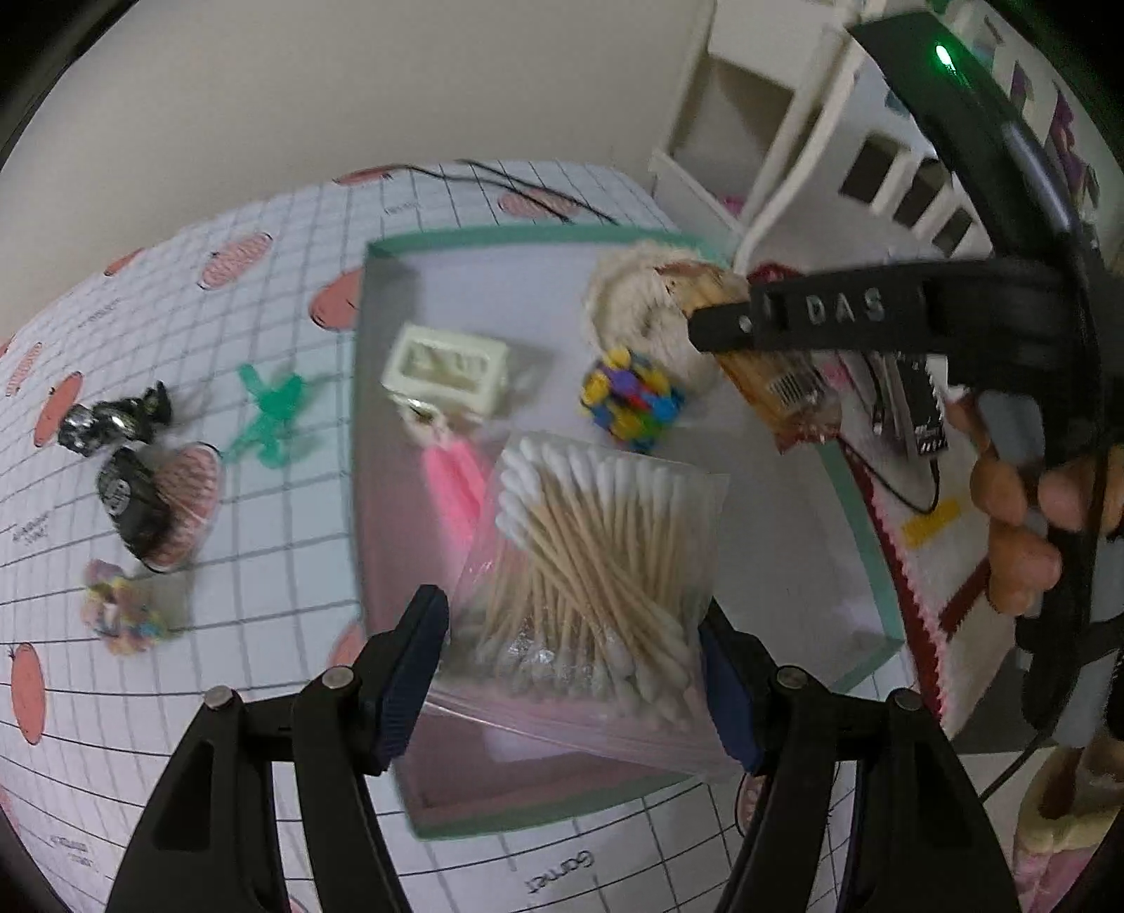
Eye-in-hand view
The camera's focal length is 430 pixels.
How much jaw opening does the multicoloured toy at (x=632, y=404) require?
approximately 4.1 centimeters
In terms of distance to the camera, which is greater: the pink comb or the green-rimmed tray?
the green-rimmed tray
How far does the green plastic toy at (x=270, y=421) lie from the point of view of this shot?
approximately 17.6 centimeters
